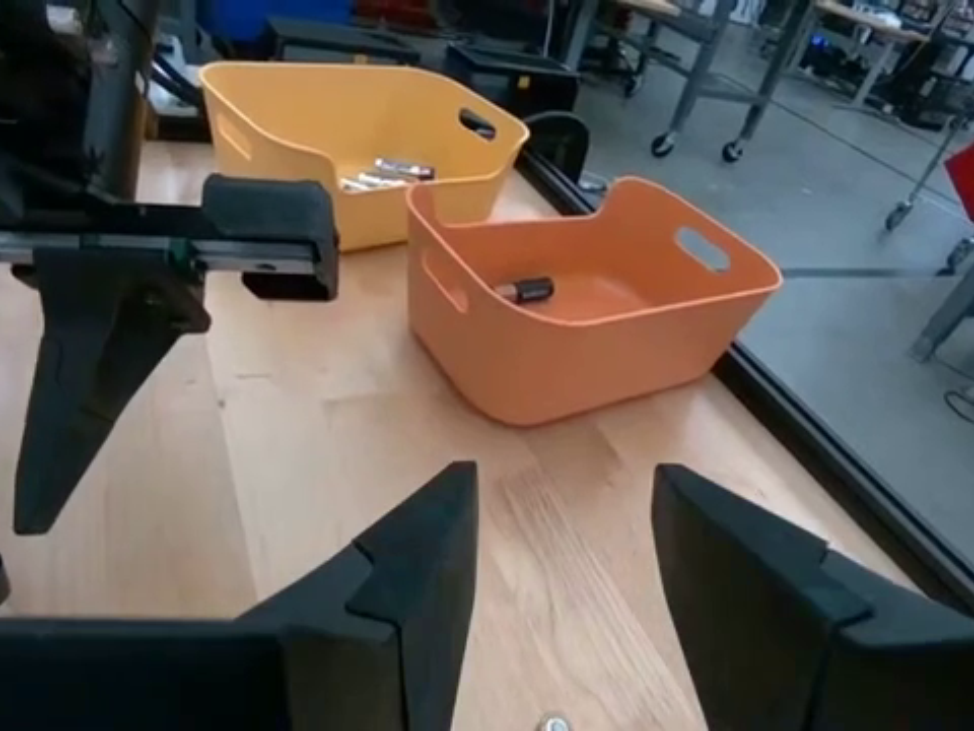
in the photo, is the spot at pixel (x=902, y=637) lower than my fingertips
Yes.
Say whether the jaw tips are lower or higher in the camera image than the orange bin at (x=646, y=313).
In the camera image, the jaw tips appear lower than the orange bin at (x=646, y=313).
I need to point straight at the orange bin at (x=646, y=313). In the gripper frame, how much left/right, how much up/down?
You'd move 5.5 centimeters to the right and 3.1 centimeters down.
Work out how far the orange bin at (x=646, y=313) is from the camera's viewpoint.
The depth is 31.7 centimeters.
